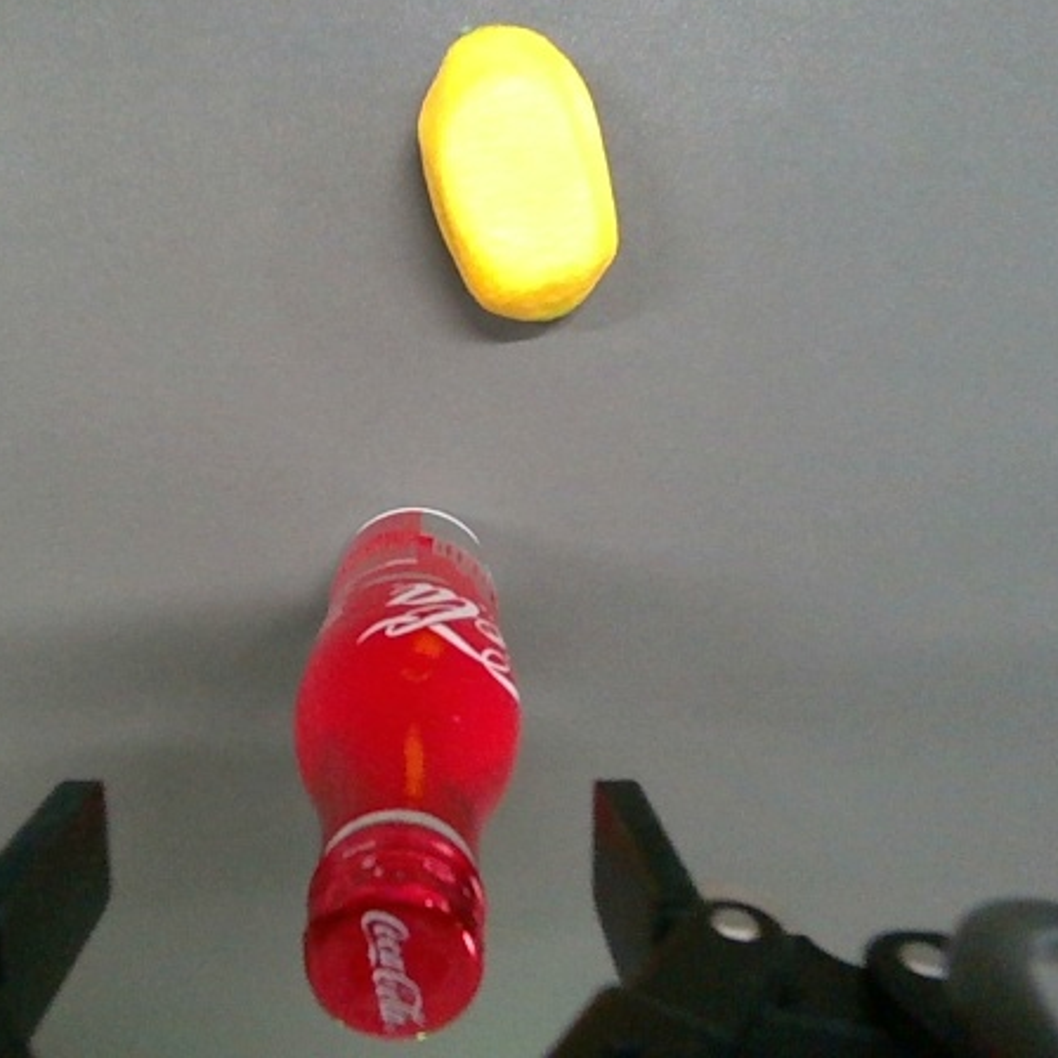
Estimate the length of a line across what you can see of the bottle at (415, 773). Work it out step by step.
True span ~ 4.2 cm
Edges: (301, 773), (511, 773)
Span in pixels = 511 - 301 = 210 px
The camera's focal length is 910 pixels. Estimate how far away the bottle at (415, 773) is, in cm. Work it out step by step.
Depth = focal length * true span / span in pixels = 910 * 4.2 / 210 = 18.2 cm
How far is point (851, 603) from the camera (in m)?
0.316
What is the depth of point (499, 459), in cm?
30.5
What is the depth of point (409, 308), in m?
0.295
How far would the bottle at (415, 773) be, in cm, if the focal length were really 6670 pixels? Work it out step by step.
Depth = focal length * true span / span in pixels = 6670 * 4.2 / 210 = 133.4 cm
